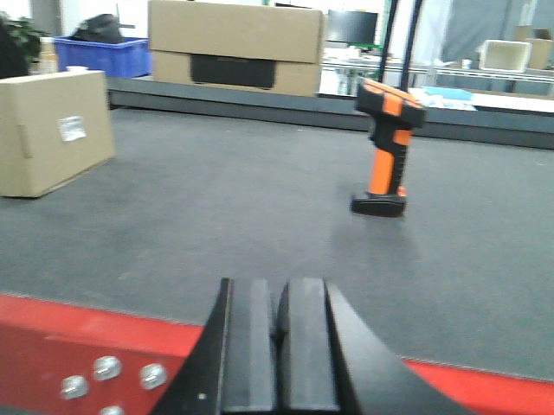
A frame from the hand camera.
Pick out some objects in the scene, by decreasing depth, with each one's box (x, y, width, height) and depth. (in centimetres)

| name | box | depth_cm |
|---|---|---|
| blue plastic crate | [54, 36, 97, 42] | 203.4 |
| cardboard box | [149, 0, 176, 95] | 115.2 |
| cardboard box | [0, 71, 115, 126] | 61.5 |
| orange black cordless drill | [351, 0, 74, 217] | 53.7 |

